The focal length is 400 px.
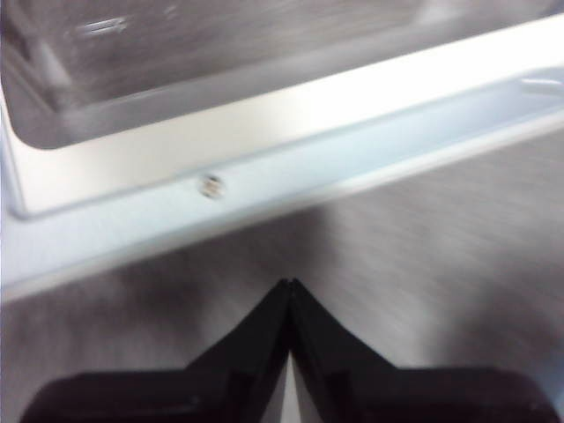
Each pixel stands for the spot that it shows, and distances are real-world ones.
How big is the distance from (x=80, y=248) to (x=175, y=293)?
0.042 m

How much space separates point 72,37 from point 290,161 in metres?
0.110

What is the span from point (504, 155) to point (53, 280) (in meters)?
0.203

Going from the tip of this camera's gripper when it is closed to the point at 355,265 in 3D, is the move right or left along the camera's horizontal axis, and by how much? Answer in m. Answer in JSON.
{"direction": "right", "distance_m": 0.028}

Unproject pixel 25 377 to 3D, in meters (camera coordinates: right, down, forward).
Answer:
(-0.099, 0.062, 0.150)

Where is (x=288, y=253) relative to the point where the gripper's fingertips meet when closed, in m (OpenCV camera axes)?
(-0.001, -0.012, 0.047)

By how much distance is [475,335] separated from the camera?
17.3cm

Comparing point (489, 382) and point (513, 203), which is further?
point (513, 203)

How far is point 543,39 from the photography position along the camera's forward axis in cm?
20.5

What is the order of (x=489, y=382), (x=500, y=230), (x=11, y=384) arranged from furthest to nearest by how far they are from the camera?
(x=500, y=230), (x=11, y=384), (x=489, y=382)

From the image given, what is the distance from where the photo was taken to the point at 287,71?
0.185 meters

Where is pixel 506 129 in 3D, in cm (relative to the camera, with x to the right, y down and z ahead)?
(10.4, -4.0, 19.2)

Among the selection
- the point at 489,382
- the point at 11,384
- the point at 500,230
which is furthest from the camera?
the point at 500,230

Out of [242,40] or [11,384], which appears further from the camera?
[242,40]

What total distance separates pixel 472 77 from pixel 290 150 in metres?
0.098

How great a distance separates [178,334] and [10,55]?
13.9 cm

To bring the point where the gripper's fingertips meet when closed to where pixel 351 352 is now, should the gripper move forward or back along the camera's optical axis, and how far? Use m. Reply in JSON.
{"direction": "back", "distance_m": 0.039}

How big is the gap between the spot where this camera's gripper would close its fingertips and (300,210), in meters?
0.059

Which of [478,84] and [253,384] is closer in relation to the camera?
[253,384]

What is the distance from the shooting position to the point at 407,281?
0.174m

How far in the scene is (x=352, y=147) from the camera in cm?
18.2

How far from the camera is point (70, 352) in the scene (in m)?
0.154

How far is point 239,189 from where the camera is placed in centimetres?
17.2

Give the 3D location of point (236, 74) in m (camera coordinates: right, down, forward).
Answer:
(-0.024, -0.063, 0.182)

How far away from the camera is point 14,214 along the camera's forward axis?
0.160 meters

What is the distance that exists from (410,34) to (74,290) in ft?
0.618

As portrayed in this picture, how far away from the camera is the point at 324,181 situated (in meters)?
0.177
